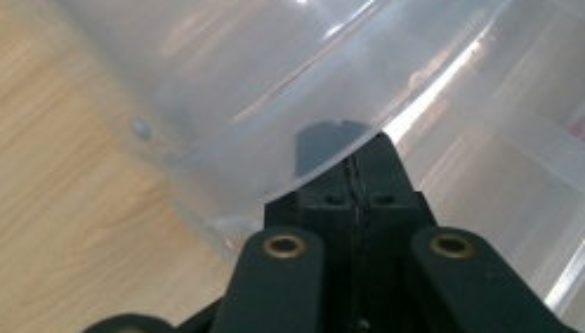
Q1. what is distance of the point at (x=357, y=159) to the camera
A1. approximately 10.0 centimetres

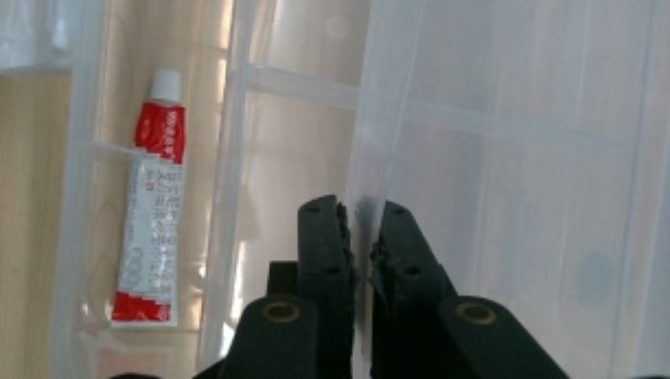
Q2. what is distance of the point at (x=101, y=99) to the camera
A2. approximately 23.6 centimetres

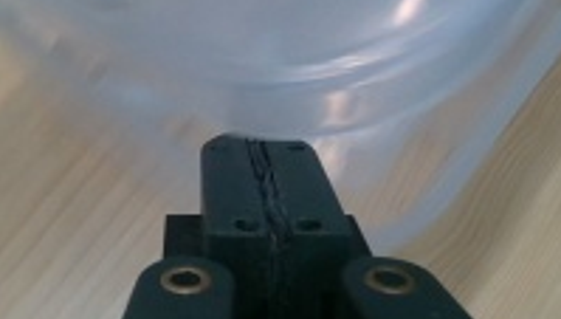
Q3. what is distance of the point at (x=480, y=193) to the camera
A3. approximately 26.3 centimetres

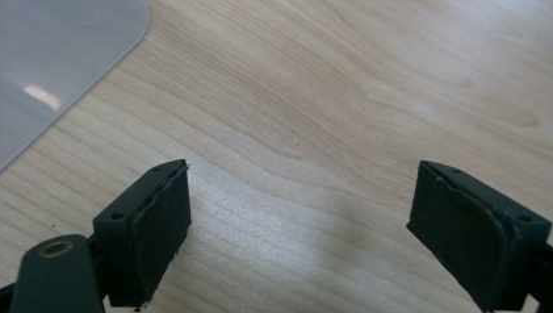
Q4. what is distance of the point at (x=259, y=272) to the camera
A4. approximately 10.8 centimetres

